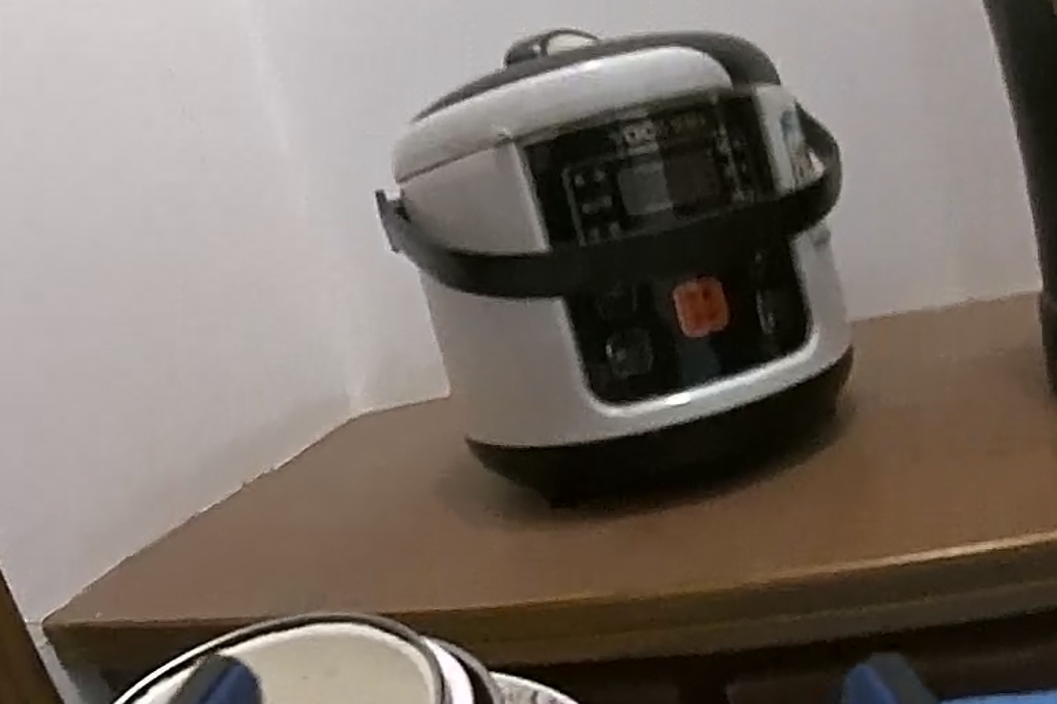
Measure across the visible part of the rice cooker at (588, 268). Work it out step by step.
Actual size ~ 20.2 cm
Opposite edges: (435, 329), (841, 169)
Size in the image = sqrt((841 - 435)**2 + (329 - 169)**2) = 436 px
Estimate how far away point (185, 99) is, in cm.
59.0
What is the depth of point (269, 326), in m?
0.667
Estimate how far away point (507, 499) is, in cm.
43.0
